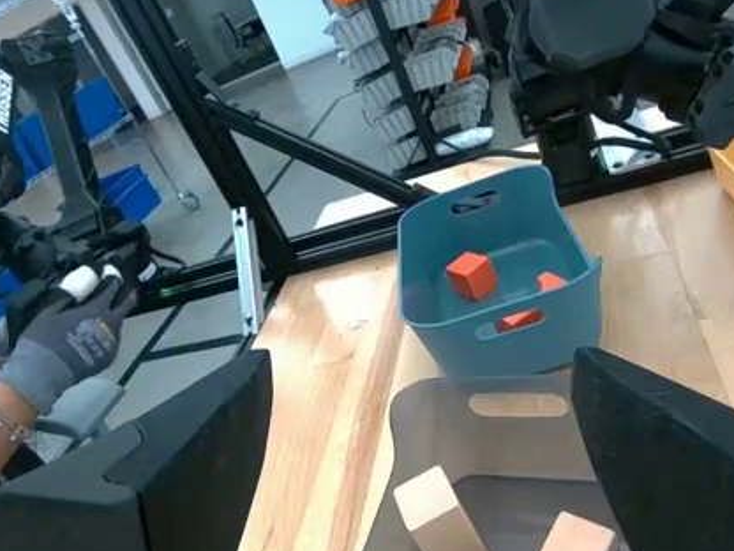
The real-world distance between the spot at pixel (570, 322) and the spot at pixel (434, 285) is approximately 165 mm.
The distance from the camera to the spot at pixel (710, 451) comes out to 68 mm.
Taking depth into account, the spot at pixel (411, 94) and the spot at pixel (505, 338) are 2477 mm apart.
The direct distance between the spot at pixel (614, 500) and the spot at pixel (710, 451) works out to 27 mm.
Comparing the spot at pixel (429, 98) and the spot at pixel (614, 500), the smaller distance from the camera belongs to the spot at pixel (614, 500).
